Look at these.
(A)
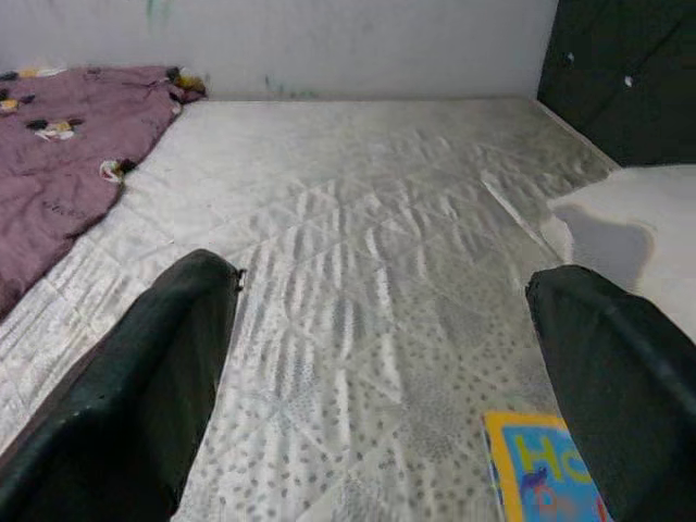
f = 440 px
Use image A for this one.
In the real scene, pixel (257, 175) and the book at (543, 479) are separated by 77.8 cm, point to point.
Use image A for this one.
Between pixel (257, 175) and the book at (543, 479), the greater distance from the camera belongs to pixel (257, 175).
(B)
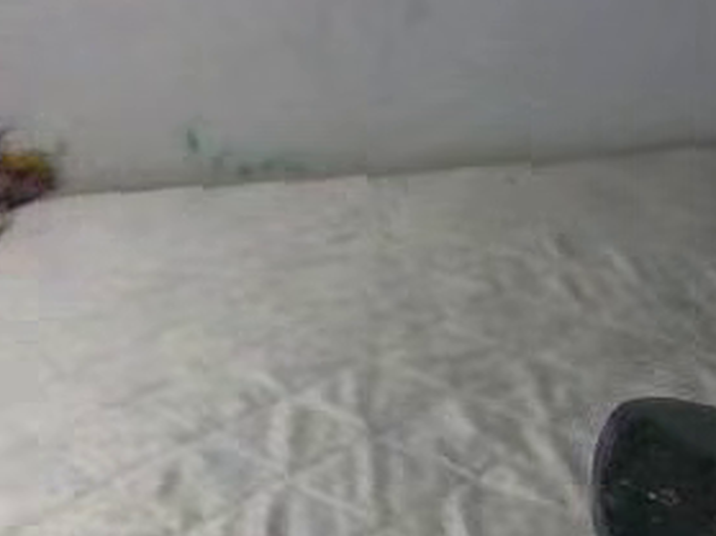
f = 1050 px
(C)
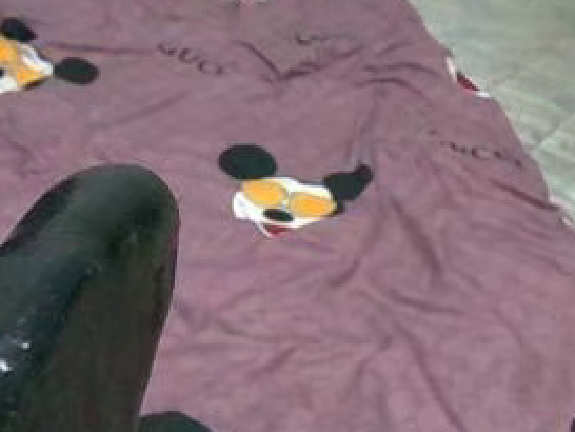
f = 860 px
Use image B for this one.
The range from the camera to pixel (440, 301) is 105.6 cm.
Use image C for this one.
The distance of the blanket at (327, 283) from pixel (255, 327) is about 7.5 cm.
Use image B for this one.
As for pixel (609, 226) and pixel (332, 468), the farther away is pixel (609, 226).
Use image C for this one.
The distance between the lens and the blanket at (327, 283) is 66.6 cm.
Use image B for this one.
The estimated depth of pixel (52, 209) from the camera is 139.6 cm.
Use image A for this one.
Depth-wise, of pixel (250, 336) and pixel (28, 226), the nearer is pixel (250, 336).
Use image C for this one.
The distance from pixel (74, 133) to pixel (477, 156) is 38.2 cm.
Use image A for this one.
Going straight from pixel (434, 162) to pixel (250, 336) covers 64.4 cm.
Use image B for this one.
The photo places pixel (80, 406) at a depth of 89.6 cm.
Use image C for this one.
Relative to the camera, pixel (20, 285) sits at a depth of 7.5 cm.
